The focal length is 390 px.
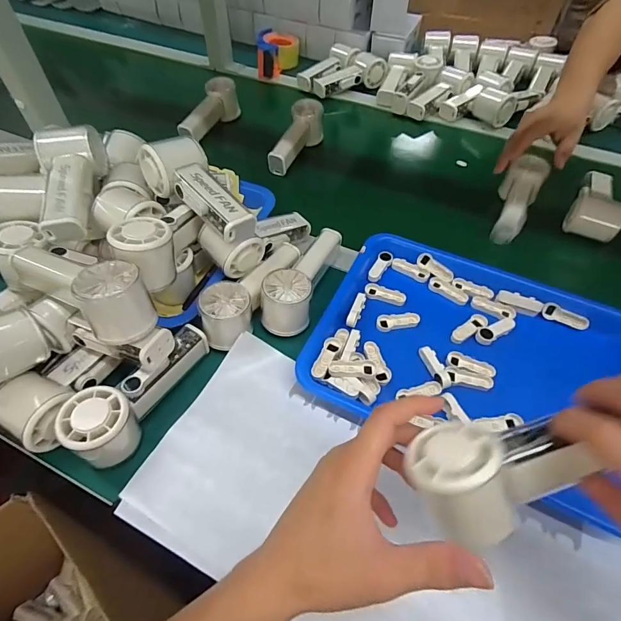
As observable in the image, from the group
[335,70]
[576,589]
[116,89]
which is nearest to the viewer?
[576,589]

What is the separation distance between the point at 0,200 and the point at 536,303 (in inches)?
24.11

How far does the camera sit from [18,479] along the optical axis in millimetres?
1108

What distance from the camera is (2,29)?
478mm

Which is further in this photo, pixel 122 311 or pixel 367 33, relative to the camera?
pixel 367 33

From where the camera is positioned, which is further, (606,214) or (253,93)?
(253,93)

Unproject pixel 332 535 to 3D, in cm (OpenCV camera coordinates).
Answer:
(1.2, 12.2, 21.0)

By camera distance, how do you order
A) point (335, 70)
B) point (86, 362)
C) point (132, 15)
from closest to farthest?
point (86, 362), point (335, 70), point (132, 15)

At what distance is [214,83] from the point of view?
2.315ft

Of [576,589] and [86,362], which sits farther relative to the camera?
[86,362]

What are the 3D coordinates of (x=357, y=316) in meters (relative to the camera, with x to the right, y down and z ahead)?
(0.056, 0.007, 0.457)

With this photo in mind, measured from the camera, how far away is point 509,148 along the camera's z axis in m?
0.587

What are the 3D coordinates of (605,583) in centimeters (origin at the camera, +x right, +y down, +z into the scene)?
(24.0, 22.2, 31.3)

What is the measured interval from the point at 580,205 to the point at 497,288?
19.1 centimetres

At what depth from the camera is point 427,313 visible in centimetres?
45.9

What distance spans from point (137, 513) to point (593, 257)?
3.049ft

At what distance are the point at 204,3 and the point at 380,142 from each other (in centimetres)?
49.8

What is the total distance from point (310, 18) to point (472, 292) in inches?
28.89

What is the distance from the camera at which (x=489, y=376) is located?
408mm

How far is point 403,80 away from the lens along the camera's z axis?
2.572 ft

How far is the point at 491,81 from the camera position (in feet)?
2.481

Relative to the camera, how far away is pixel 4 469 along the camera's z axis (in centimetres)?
108.7

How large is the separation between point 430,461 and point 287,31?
97.7 cm
